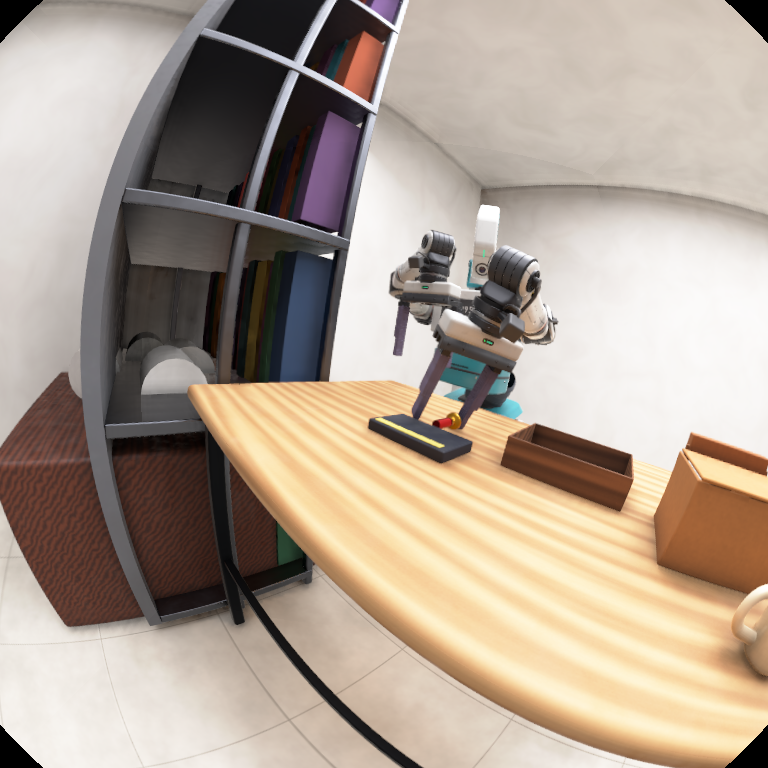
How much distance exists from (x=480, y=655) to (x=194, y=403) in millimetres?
535

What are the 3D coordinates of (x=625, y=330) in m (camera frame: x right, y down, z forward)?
(2.038, -0.452, 2.031)

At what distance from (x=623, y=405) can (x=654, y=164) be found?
205.9cm

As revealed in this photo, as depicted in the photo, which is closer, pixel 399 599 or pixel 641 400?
pixel 399 599

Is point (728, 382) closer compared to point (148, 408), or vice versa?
point (148, 408)

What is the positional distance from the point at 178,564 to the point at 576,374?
2921 mm

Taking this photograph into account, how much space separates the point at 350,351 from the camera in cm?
213.5

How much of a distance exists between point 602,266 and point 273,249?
8.853 ft

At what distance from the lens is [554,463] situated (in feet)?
1.118

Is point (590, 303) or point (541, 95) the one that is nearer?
point (541, 95)

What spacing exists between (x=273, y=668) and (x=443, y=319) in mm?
934

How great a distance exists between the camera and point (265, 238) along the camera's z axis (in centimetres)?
63.8

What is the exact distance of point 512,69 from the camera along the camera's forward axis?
105.0 cm

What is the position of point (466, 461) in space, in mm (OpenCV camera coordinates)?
(111, 104, 397)

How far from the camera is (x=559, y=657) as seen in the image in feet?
0.350

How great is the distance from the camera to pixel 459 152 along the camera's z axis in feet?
7.340

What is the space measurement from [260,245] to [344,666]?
3.822ft

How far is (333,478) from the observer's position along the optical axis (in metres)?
0.302

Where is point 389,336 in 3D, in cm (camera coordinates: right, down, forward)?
(4.2, -36.7, 237.2)

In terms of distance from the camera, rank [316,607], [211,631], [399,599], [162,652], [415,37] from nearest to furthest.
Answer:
[399,599] → [162,652] → [211,631] → [316,607] → [415,37]

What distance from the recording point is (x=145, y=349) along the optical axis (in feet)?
3.051

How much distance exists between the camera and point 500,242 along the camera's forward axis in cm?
281.1

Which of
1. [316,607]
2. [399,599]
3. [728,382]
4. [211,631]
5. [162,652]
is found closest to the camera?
[399,599]
